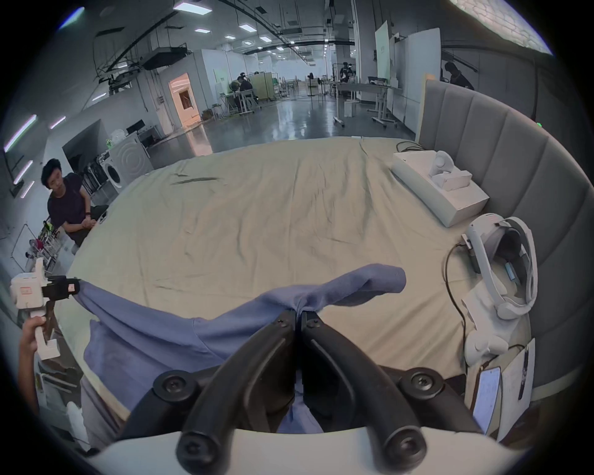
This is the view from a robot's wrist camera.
How much distance separates the camera from the spot at (290, 228)? Answer in a sentence.
Answer:
The estimated depth of the spot at (290, 228) from the camera is 0.396 meters.
Say which is nearer to the lens: the spot at (417, 361) or the spot at (291, 210). Answer in a sentence.
Answer:
Between the spot at (417, 361) and the spot at (291, 210), the one that comes first in depth is the spot at (417, 361).
distance the spot at (432, 207) and the spot at (291, 210)
Answer in a sentence.
Answer:
Between the spot at (432, 207) and the spot at (291, 210), the distance is 0.377 meters.
How far off is the spot at (432, 207) from whoever took this picture? Answer in a sentence.
Answer:
The camera is separated from the spot at (432, 207) by 0.376 meters.
Where along the depth axis is the spot at (267, 108), counting from the camera? Answer in a sentence.
Answer:
Seen from the camera, the spot at (267, 108) lies at a depth of 4.342 meters.
